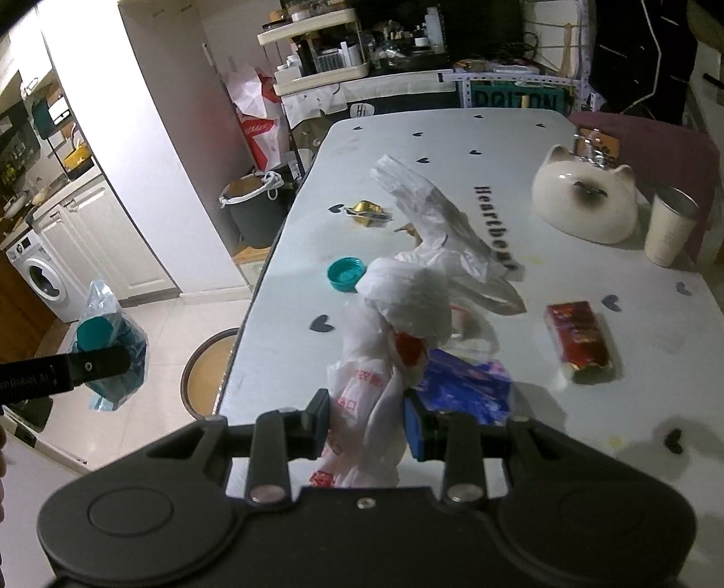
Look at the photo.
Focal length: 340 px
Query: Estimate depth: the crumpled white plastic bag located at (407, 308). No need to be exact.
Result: 13 centimeters
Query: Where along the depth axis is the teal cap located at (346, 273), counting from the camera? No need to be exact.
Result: 45 centimeters
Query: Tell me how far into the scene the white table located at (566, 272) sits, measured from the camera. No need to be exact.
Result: 39 centimeters
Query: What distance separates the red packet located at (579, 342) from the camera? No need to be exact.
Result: 29 centimeters
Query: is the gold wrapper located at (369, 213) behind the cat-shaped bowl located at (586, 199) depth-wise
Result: Yes
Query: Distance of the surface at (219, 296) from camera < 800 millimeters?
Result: No
